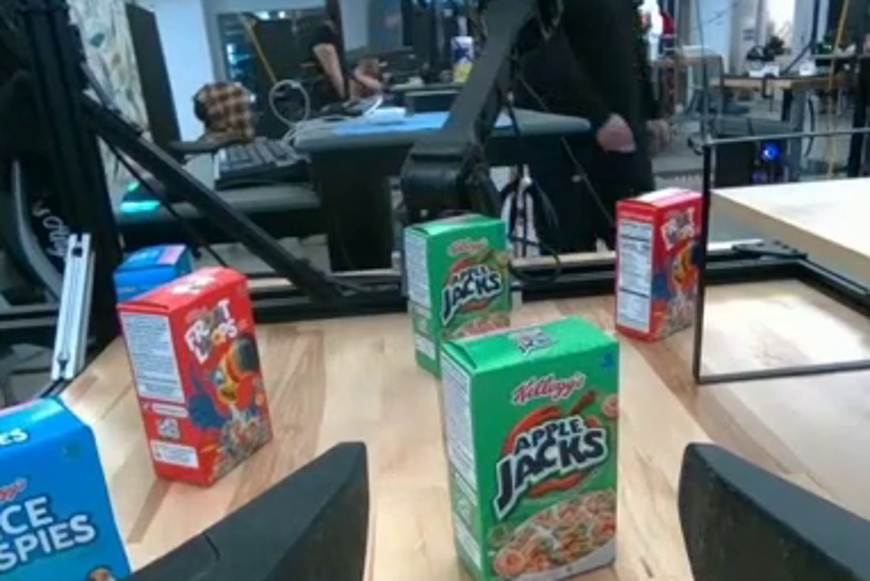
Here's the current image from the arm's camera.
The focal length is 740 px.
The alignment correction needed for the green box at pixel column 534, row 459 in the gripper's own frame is 0.9 in to the right and 4.2 in down.
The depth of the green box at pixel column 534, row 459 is 13.1 in.
